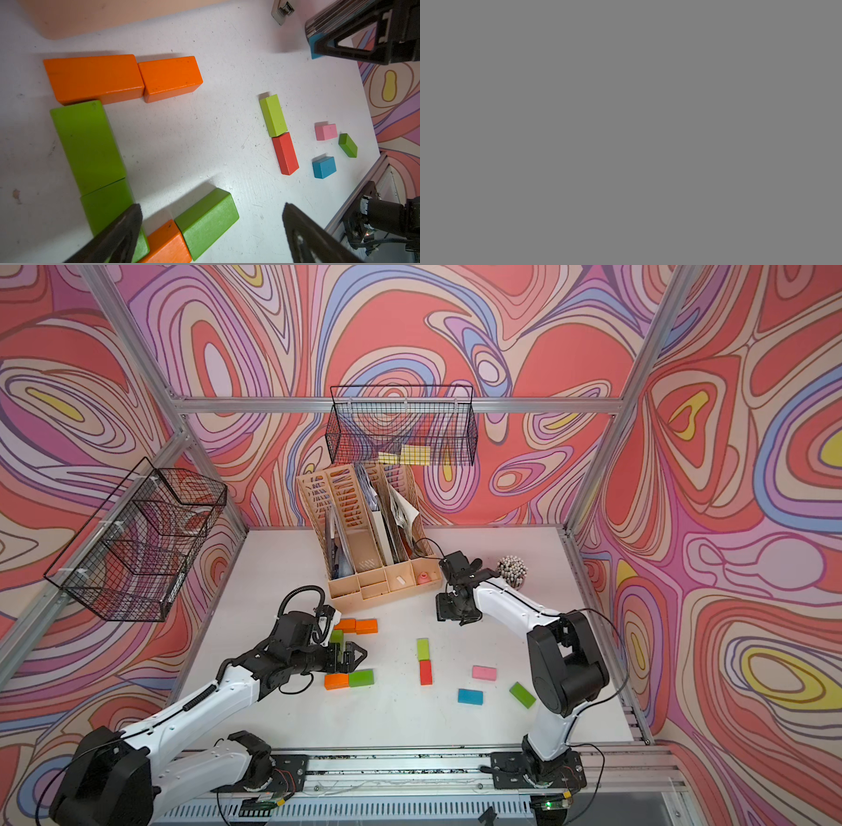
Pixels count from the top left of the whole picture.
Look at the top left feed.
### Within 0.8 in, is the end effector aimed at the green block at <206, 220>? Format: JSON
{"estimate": false}

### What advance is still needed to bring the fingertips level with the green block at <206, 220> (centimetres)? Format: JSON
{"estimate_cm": 2.7}

